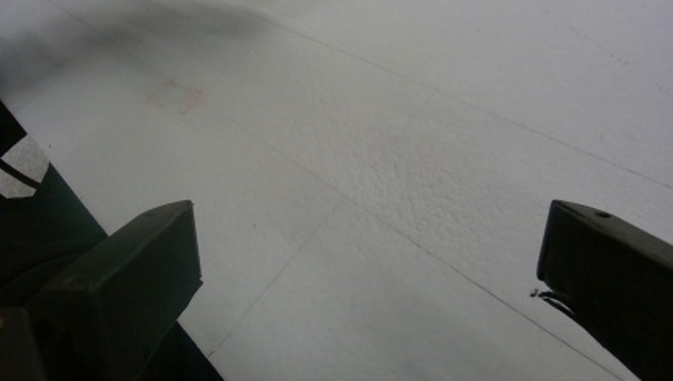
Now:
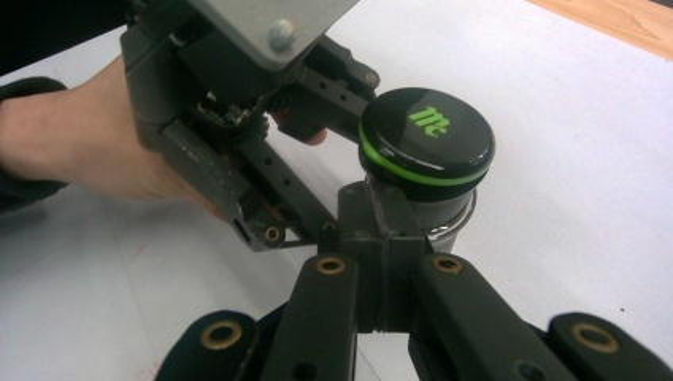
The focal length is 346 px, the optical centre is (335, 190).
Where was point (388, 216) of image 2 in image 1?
on the gripper
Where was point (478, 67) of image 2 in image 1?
out of view
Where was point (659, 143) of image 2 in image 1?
out of view
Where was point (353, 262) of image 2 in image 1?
on the gripper
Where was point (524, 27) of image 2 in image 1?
out of view
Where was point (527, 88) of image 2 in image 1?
out of view
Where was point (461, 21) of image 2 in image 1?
out of view
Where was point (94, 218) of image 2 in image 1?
[100, 41]
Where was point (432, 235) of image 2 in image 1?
out of view
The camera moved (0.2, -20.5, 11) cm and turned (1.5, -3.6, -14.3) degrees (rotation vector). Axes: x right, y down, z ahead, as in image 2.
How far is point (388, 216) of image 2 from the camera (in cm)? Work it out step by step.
In image 1: it moves with the camera, so can't triangulate
Depth by eye ≈ 7.8 cm
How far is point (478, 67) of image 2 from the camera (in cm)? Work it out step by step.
In image 1: out of view, so can't triangulate
Depth by eye ≈ 27.0 cm
